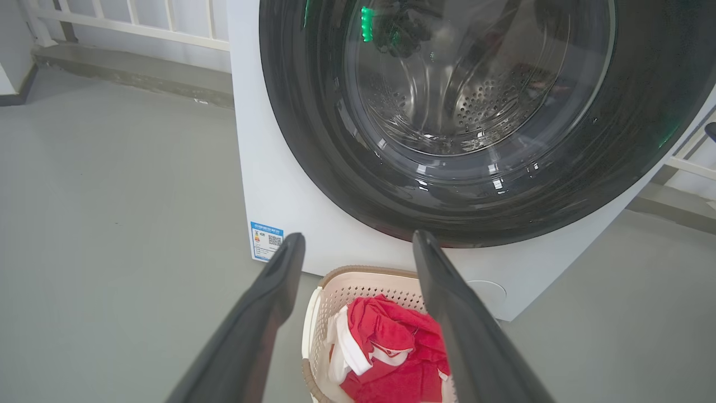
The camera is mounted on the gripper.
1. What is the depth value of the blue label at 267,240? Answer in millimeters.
570 millimeters
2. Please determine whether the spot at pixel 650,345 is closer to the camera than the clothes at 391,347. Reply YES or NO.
NO
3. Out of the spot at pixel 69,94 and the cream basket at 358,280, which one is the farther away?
the spot at pixel 69,94
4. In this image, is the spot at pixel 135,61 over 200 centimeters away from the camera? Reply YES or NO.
NO
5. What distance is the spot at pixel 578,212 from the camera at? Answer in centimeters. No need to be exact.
37 centimeters
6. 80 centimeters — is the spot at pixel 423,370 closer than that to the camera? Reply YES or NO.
YES
